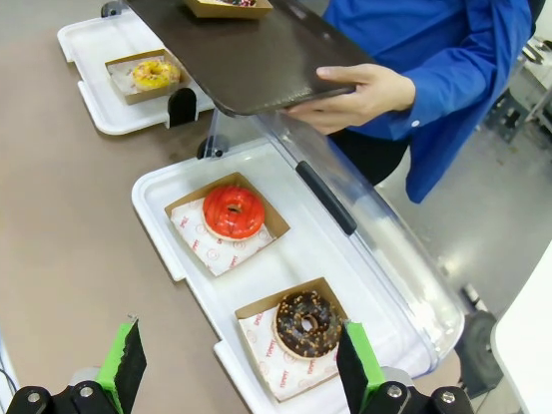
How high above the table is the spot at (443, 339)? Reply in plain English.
Relative to the table, the height of the spot at (443, 339) is 3.6 cm.
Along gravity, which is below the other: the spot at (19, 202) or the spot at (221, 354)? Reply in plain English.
Of the spot at (19, 202) and the spot at (221, 354), the spot at (19, 202) is lower.
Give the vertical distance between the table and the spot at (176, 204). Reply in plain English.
Measured up from the table, the spot at (176, 204) is at 2.7 cm.
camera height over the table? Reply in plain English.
The lens's height over the table is 46.8 cm.
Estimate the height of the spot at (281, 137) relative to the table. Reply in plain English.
Measured up from the table, the spot at (281, 137) is at 2.9 cm.
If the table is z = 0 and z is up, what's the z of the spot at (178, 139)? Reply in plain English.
Relative to the table, the height of the spot at (178, 139) is 0.0 cm.
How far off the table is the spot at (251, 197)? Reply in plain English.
The spot at (251, 197) is 4.4 cm above the table.
